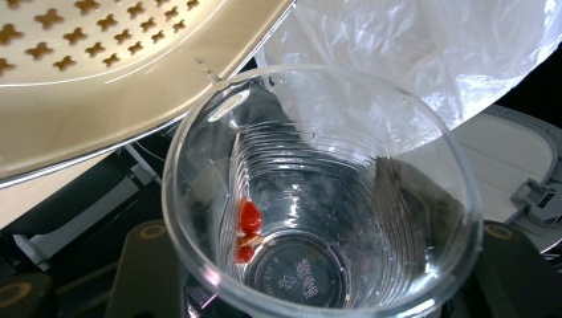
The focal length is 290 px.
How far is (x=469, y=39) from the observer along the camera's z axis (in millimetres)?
165

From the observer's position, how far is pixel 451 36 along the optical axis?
168mm

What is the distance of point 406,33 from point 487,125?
240 millimetres

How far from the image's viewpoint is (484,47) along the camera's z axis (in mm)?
164

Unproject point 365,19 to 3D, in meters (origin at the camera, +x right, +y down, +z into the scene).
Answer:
(0.054, -0.089, 0.183)

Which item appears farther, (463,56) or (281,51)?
(281,51)

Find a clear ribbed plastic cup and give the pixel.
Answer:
[318, 199]

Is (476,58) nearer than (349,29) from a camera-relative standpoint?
Yes

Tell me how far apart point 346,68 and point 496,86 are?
0.302 feet

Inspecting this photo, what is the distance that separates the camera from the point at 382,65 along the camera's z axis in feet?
0.630

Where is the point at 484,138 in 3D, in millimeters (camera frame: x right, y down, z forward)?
(242, -24, 339)

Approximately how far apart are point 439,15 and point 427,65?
1.13 inches

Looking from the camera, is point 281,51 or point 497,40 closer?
point 497,40

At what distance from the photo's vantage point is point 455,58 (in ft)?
0.557

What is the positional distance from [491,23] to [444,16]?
0.024 m

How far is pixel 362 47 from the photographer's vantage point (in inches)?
7.55

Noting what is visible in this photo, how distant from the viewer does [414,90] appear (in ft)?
0.611

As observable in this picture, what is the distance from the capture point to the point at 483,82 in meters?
0.173
